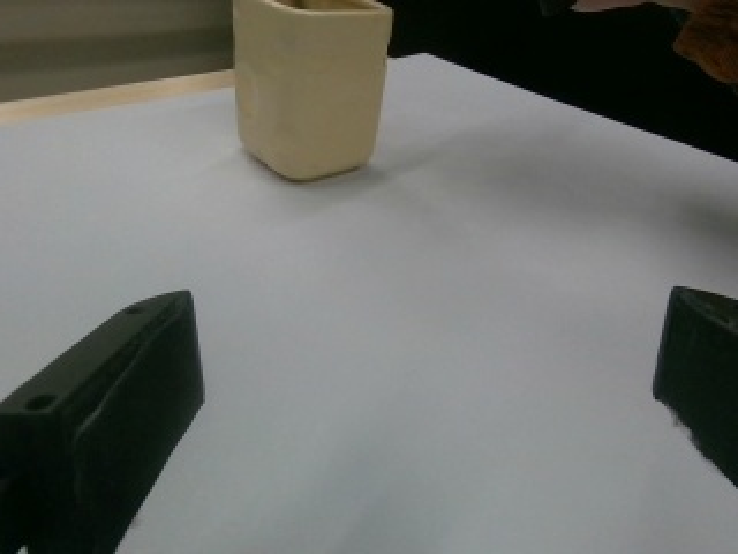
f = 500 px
The estimated depth of the cup seen at <312, 88> from the camera is 31 centimeters.
The z-distance from the camera to the surface at <300, 388> is 21 centimeters.
The surface at <303, 125> appears at a camera distance of 32 centimeters.
The range from the camera to the surface at <418, 183> is 37 centimeters.
As far as I can tell, the surface at <586, 116> is 55 centimeters from the camera.
